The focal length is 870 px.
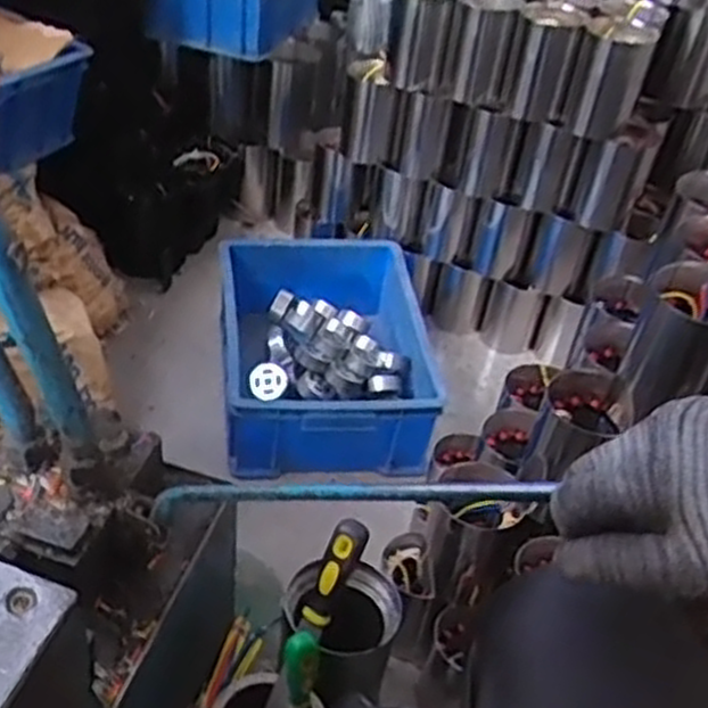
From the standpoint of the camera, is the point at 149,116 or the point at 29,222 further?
the point at 149,116

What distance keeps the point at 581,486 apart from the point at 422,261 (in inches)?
42.88

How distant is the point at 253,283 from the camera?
1.444 m

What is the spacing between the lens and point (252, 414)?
1155 millimetres

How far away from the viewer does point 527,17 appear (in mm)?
1263

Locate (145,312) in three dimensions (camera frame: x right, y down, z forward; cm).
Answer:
(-36.9, -7.3, 152.5)

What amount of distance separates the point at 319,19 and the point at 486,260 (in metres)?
0.624

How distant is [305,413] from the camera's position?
1150 mm

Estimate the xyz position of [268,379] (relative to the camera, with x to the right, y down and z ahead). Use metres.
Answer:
(-0.121, 0.037, 1.211)

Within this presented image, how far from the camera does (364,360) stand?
1.266m

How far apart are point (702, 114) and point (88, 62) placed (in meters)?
0.926

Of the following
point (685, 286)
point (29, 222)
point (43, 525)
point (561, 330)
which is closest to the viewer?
point (43, 525)

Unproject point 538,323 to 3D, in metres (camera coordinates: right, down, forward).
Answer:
(0.305, -0.047, 1.506)

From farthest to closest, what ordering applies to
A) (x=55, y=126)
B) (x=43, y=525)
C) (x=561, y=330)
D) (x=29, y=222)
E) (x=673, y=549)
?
(x=561, y=330) > (x=55, y=126) > (x=29, y=222) > (x=43, y=525) > (x=673, y=549)

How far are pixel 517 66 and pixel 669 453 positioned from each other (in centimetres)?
98.5

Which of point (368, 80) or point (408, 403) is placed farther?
point (368, 80)

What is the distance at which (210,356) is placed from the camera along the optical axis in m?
1.488

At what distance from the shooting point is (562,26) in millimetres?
1270

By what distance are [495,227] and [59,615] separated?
1096mm

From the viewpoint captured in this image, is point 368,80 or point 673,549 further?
point 368,80

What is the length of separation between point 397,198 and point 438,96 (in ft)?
0.637

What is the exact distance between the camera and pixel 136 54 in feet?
5.216

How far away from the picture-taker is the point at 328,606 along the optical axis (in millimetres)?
774
